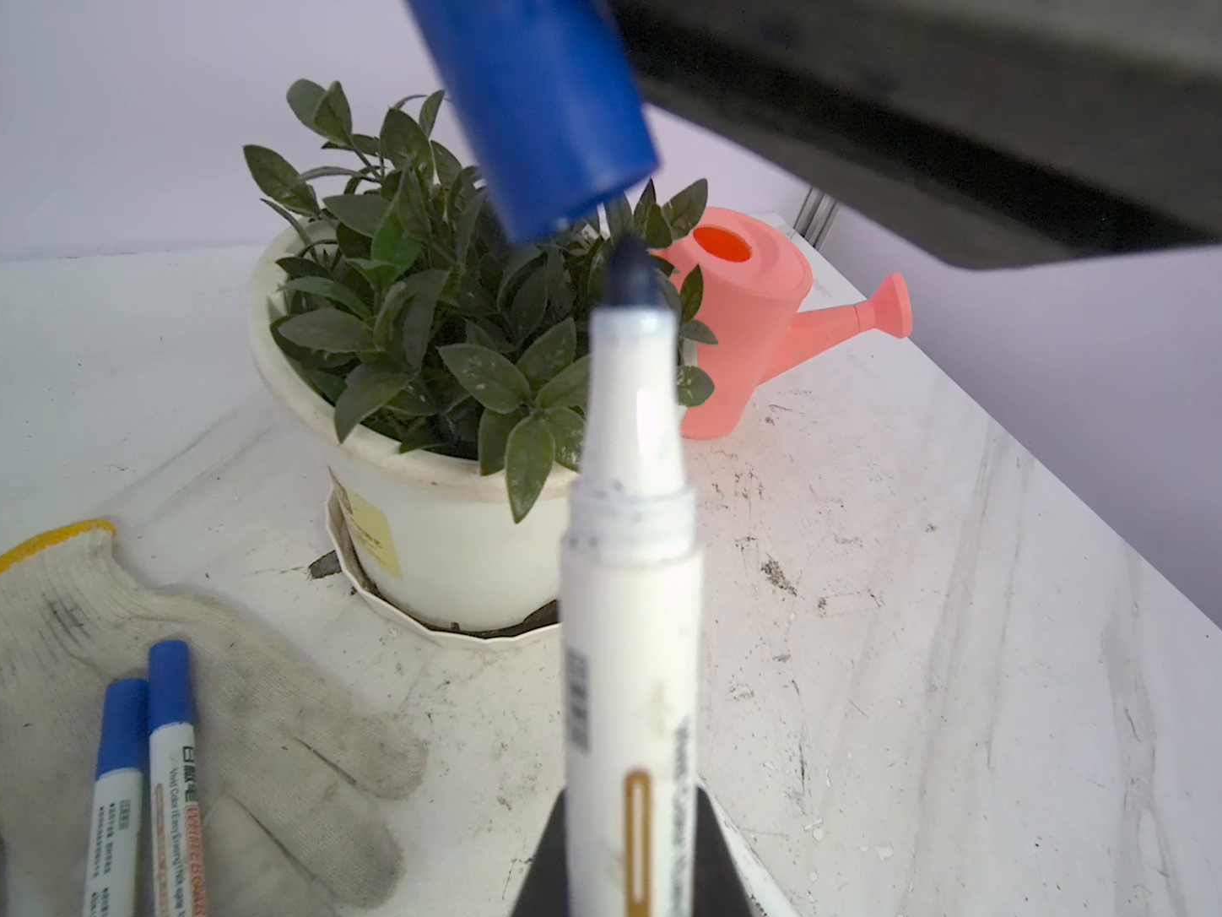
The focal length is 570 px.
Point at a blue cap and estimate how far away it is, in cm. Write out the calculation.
Location: (124, 751)
Edges: (122, 680), (122, 769)
Size in the image = 769 - 680 = 89 px
Actual size: about 3.3 cm
Distance = focal length * actual size / size in the image = 570 * 3.3 / 89 = 21.1 cm
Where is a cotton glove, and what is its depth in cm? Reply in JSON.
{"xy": [45, 624], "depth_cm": 23.8}
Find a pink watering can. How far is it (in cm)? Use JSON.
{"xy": [754, 268], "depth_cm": 35.2}
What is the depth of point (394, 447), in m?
0.171
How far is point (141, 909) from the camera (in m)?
0.196
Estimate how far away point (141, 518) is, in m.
0.283
